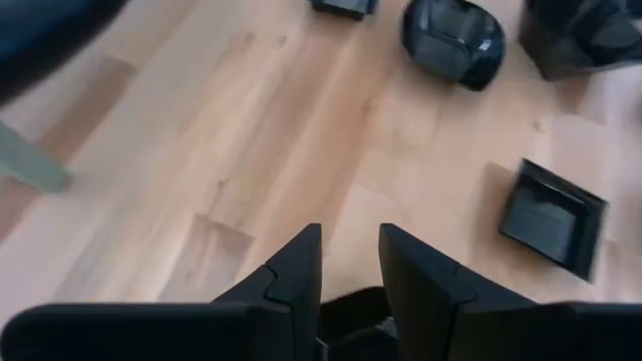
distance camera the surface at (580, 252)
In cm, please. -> It's roughly 20.5 centimetres from the lens.
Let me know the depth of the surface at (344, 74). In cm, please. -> It's about 25.8 centimetres away.
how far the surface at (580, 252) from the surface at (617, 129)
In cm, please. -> About 13.0 centimetres.
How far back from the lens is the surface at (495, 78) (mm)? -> Somewhere near 272 millimetres.
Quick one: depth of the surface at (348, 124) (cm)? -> The camera is 23.9 centimetres from the surface at (348, 124).
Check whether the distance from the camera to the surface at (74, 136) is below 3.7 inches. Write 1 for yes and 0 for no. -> 0
